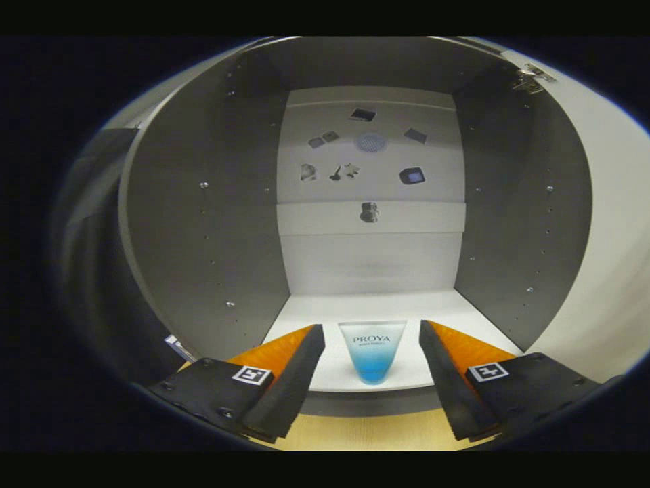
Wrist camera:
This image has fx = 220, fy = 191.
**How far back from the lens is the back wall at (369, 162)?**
40.0 centimeters.

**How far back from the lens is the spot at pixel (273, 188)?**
41.7 centimeters.

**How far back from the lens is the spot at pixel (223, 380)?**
6.8 centimeters.

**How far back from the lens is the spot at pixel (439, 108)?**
34.1 centimeters.

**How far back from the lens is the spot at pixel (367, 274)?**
45.0 centimeters.

